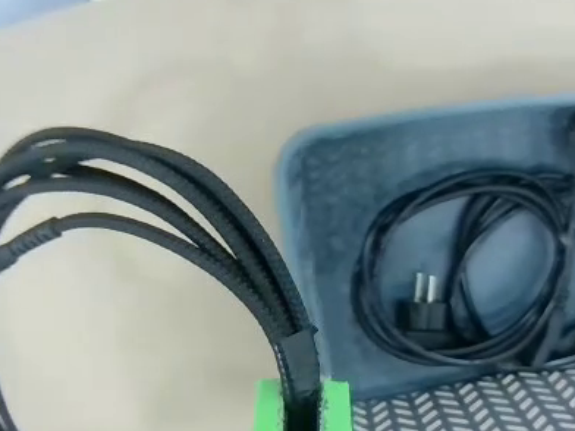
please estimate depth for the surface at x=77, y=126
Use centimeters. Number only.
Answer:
35.7
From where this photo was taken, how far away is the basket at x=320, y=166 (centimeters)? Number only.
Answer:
36.2
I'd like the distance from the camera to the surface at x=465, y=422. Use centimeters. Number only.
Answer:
33.6
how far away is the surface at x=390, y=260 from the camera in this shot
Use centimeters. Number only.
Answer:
37.2
